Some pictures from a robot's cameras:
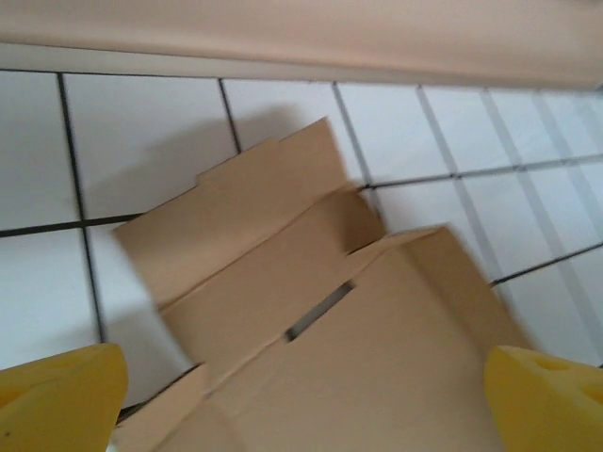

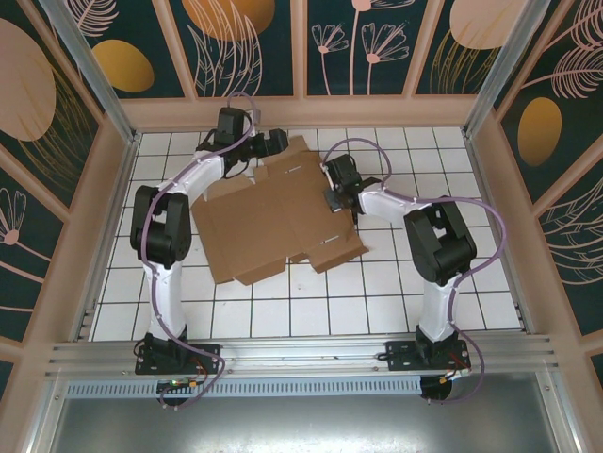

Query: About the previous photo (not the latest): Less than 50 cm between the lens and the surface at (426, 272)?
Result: yep
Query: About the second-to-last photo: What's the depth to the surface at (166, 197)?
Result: 22.5 cm
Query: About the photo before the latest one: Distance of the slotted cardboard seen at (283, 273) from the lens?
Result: 23.9 cm
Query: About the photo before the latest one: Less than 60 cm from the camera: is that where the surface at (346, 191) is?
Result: yep
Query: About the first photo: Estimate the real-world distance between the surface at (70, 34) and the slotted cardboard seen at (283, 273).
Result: 20.2 cm
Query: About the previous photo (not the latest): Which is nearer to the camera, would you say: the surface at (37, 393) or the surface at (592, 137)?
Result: the surface at (37, 393)
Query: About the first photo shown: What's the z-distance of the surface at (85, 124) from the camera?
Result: 22.0 cm
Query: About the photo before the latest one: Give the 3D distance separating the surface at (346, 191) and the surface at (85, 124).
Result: 17.7 cm
